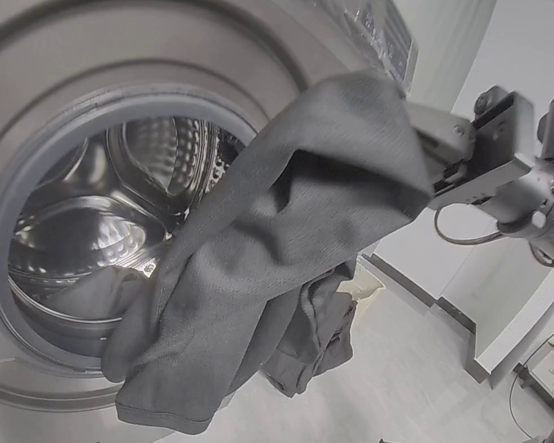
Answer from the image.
### Estimate the distance between the camera and the surface at [188, 143].
about 56.3 cm

### In this picture, how far from the camera is the surface at [432, 247]?
about 234.5 cm

### Find the depth of the surface at [423, 419].
about 93.5 cm

### The surface at [28, 126] and the surface at [446, 314]: which is further from the camera?
the surface at [446, 314]

### Say the depth of the surface at [231, 59].
about 23.4 cm

### Give the depth of the surface at [268, 53] relative to the camera.
about 25.2 cm

### How long would a straight line from the surface at [231, 59] to the surface at [268, 53] be?
about 3.7 cm

### What's the spatial distance between the surface at [432, 247] and the surface at [423, 419]?
about 166.9 cm

